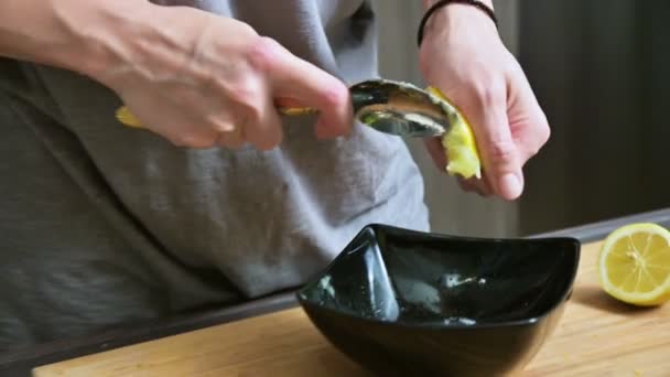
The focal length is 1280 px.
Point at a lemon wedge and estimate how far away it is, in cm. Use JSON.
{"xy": [458, 141], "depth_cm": 87.1}
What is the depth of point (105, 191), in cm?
91.6
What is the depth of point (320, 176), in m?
0.957
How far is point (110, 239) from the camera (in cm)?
93.5
